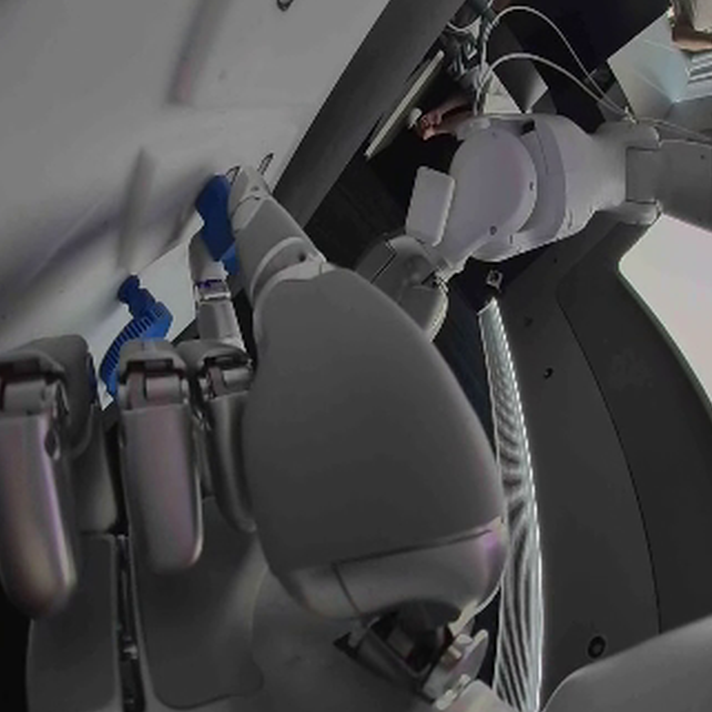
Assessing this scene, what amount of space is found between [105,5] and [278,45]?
73 mm

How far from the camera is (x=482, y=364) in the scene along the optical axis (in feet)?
7.828

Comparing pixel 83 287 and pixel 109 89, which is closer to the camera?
pixel 109 89

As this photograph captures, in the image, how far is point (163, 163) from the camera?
0.249 feet

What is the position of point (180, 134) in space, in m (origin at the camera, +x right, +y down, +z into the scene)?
(-0.060, -0.064, 0.081)

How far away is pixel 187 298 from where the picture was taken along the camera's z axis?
22.7 cm

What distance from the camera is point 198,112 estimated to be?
8.2 cm

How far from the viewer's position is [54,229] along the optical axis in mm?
52

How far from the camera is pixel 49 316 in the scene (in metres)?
0.070

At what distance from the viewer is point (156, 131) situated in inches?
2.75

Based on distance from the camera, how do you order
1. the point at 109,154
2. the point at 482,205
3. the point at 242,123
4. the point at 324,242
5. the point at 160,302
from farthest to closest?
1. the point at 324,242
2. the point at 482,205
3. the point at 160,302
4. the point at 242,123
5. the point at 109,154

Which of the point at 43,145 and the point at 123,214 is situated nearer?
the point at 43,145

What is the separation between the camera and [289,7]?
0.241 feet

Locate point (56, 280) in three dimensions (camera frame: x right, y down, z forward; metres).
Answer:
(-0.100, -0.018, 0.065)

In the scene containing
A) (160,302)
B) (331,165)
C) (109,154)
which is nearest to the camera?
(109,154)

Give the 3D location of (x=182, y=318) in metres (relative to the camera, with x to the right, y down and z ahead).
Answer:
(-0.167, -0.027, 0.255)

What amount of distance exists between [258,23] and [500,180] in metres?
0.206

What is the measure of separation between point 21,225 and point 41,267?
20 millimetres

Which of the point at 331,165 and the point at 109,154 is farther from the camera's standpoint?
the point at 331,165

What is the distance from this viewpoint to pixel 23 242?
4.3cm

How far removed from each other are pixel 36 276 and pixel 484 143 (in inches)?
11.15

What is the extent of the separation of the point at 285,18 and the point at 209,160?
56mm
